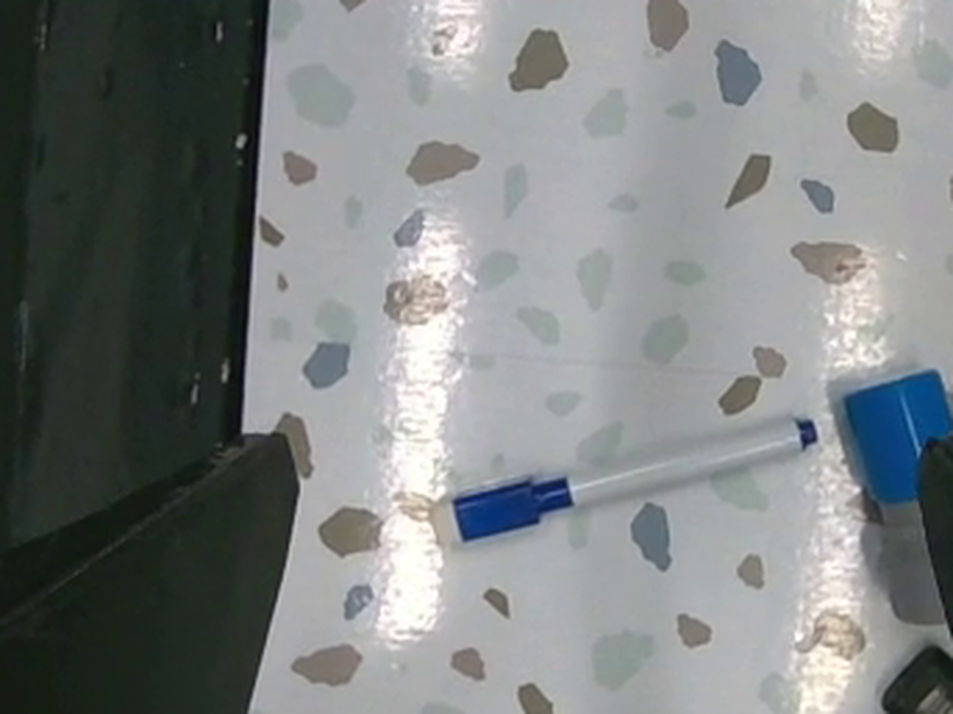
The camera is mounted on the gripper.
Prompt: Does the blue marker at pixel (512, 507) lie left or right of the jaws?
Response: left

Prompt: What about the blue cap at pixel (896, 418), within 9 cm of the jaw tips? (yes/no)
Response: no

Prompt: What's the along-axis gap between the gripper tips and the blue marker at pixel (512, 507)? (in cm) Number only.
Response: 7.8

